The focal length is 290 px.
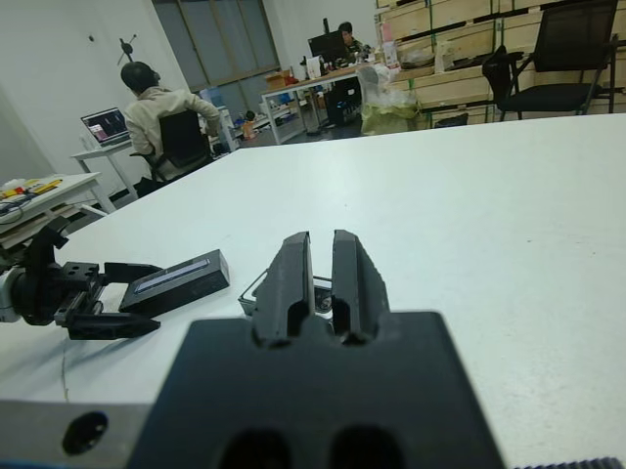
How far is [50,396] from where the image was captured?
0.832 feet

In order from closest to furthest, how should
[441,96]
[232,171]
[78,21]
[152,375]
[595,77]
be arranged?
[152,375] → [232,171] → [595,77] → [441,96] → [78,21]

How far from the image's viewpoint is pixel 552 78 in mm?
1889

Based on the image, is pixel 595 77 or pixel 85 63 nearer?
pixel 595 77

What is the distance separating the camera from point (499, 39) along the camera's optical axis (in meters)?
2.11

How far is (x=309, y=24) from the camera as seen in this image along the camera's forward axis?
13.290 ft

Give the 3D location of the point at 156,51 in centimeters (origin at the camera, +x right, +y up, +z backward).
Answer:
(-193.0, 231.7, -332.5)

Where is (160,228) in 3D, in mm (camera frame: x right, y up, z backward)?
(-301, 42, -538)

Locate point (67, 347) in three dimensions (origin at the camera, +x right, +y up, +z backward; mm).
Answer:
(-275, -104, -307)

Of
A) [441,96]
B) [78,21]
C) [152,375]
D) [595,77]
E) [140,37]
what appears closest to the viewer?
[152,375]

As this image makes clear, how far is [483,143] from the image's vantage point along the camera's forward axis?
505 millimetres

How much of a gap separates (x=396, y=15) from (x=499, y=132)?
8.639 feet

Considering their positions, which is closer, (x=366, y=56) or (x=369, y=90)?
(x=369, y=90)

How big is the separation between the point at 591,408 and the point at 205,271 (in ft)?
1.09

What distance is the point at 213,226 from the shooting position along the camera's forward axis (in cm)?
48.8

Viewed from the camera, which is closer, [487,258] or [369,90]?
[487,258]

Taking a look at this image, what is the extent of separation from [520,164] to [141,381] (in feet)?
1.70

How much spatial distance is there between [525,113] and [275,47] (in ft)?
13.77

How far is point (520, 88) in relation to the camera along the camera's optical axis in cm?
202.1

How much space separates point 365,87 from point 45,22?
9.972ft

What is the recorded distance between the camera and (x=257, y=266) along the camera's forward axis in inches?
13.85

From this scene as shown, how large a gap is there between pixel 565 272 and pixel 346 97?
161.81 inches

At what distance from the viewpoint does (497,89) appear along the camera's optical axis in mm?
1850
